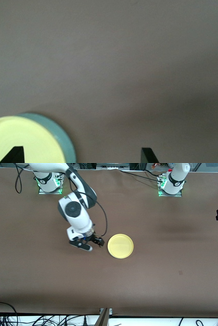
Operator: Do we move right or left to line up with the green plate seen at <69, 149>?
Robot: Confirmed: left.
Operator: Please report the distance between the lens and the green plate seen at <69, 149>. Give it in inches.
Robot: Approximately 13.9 inches.
